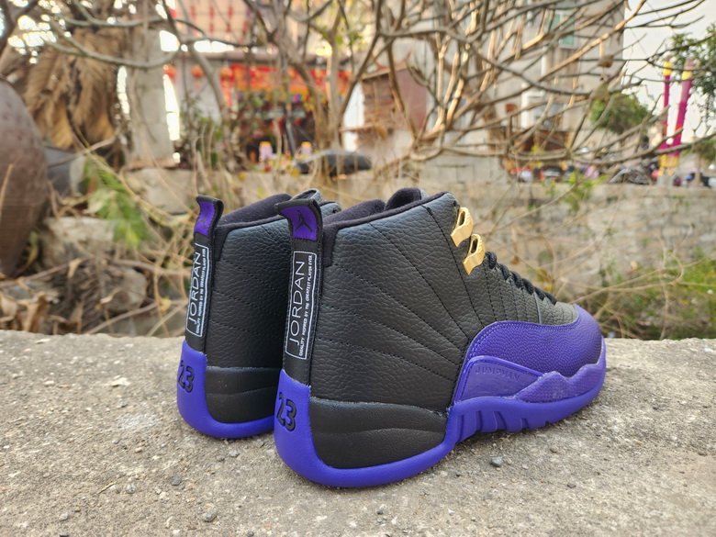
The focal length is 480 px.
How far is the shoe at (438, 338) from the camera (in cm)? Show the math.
Edge pixels: (285, 340), (605, 342)
Physical size across the view ≈ 24.9 cm
Size in pixels = √((605 − 285)² + (342 − 340)²) = 320 px
Depth = focal length × physical size / size in pixels = 480 × 24.9 / 320 = 37.4 cm
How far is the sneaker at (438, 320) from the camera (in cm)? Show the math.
Edge pixels: (283, 347), (605, 345)
Physical size across the view ≈ 25.0 cm
Size in pixels = √((605 − 283)² + (347 − 345)²) = 322 px
Depth = focal length × physical size / size in pixels = 480 × 25.0 / 322 = 37.3 cm
